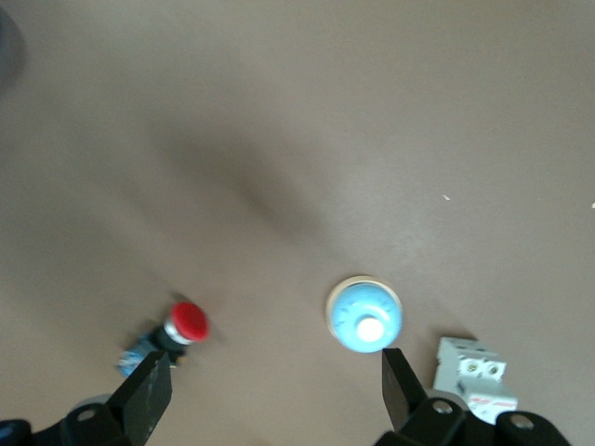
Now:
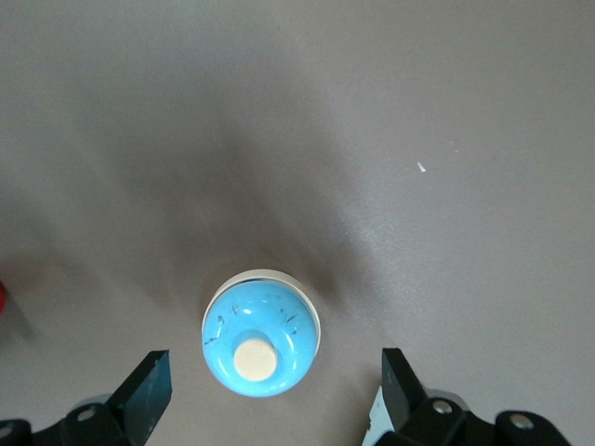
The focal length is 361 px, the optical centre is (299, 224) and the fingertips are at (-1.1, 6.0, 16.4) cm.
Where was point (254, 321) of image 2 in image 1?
[365, 308]
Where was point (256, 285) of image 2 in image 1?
[360, 287]
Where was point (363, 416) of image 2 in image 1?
[433, 357]
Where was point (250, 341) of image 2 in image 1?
[365, 320]
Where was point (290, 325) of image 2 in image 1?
[385, 307]
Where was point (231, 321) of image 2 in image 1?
[351, 310]
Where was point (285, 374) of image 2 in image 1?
[387, 335]
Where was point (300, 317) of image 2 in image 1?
[390, 301]
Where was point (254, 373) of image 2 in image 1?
[370, 337]
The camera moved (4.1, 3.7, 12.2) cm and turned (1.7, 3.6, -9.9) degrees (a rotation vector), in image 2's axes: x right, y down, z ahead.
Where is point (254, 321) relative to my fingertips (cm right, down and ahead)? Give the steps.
Same point in image 1: (365, 308)
Lens distortion: small
Without the rotation = (365, 308) rotated by (-1.7, -3.6, 9.9) degrees = (326, 327)
Disparity in x = 326 - 254 = 72 px
Pixels from centre = 326 - 299 = 27 px
Depth = (focal length · move right - pixels from centre · move ahead) / disparity = (361 · 4.1 - 27 · 12.2) / 72 = (1480.1 - 329.4) / 72 = 1150.7 / 72 = 16.0 cm
Right of the camera = (x - centre x) · depth / focal length = (254 - 299) · 16.0 / 361 = -2.0 cm
Down from the camera = (y - centre y) · depth / focal length = (321 - 224) · 16.0 / 361 = 4.3 cm
From the fingertips = (right, down, depth) - fingertips = (-2.0, 4.3, 16.0) - (-1.1, 6.0, 16.4) = (-0.9, -1.7, -0.4) cm
Between the fingers? maybe
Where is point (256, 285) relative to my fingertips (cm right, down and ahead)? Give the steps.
Same point in image 1: (360, 287)
Lens distortion: small
Without the rotation = (360, 287) rotated by (-1.7, -3.6, 9.9) degrees = (325, 305)
Disparity in x = 325 - 256 = 69 px
Pixels from centre = 325 - 299 = 26 px
Depth = (focal length · move right - pixels from centre · move ahead) / disparity = (361 · 4.1 - 26 · 12.2) / 69 = (1480.1 - 317.2) / 69 = 1162.9 / 69 = 16.9 cm
Right of the camera = (x - centre x) · depth / focal length = (256 - 299) · 16.9 / 361 = -2.0 cm
Down from the camera = (y - centre y) · depth / focal length = (285 - 224) · 16.9 / 361 = 2.9 cm
From the fingertips = (right, down, depth) - fingertips = (-2.0, 2.9, 16.9) - (-1.1, 6.0, 16.4) = (-0.9, -3.1, 0.5) cm
Between the fingers? no
